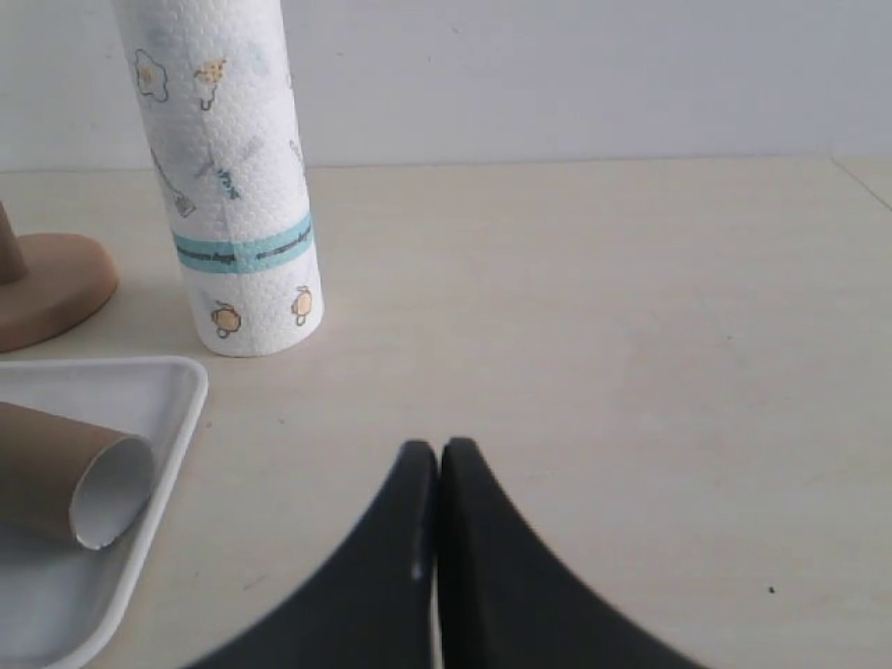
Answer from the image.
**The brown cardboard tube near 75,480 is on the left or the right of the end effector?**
Left.

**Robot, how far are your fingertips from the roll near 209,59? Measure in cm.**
Approx. 28.4cm.

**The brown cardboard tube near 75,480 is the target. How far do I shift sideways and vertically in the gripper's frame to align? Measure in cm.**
Left: 15.9cm, then down: 10.6cm.

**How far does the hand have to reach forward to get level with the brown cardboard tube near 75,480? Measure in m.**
Approx. 0.159m.

